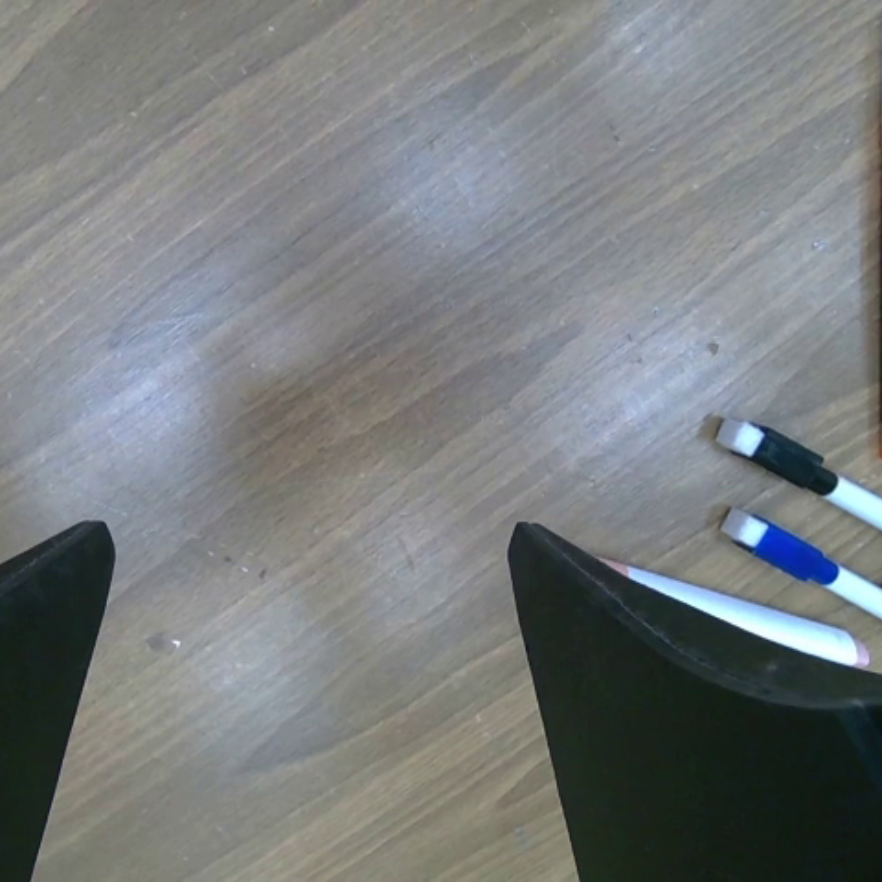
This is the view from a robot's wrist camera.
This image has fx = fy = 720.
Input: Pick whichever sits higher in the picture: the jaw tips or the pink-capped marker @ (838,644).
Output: the jaw tips
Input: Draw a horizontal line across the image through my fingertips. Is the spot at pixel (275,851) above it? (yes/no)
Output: no
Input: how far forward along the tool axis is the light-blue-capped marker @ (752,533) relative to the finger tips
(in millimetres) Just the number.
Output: 48
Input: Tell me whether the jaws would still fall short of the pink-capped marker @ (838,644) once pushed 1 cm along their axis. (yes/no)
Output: yes
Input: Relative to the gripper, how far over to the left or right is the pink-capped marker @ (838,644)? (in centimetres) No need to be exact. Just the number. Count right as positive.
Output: +18
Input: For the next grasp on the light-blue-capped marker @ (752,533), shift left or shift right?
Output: right
